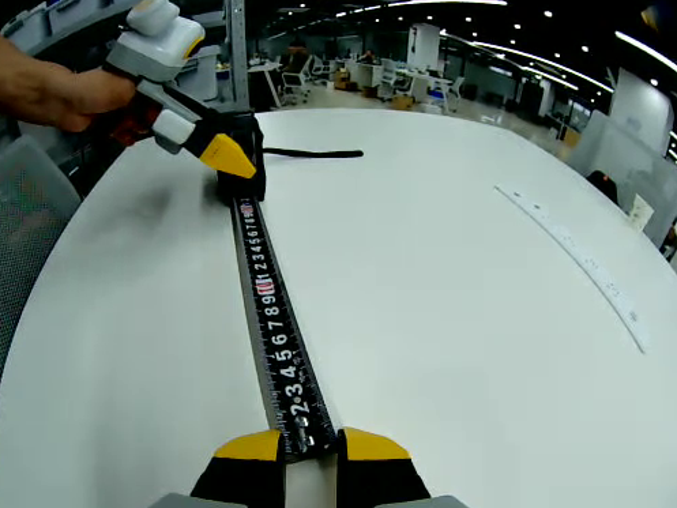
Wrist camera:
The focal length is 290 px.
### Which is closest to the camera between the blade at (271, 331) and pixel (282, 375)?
pixel (282, 375)

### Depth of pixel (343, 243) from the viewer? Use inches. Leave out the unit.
9.0

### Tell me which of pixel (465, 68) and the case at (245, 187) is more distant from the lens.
pixel (465, 68)

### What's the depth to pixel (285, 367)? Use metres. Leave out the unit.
0.129

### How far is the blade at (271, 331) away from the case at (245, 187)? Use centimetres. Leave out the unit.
15.9

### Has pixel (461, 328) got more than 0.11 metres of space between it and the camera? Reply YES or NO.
YES

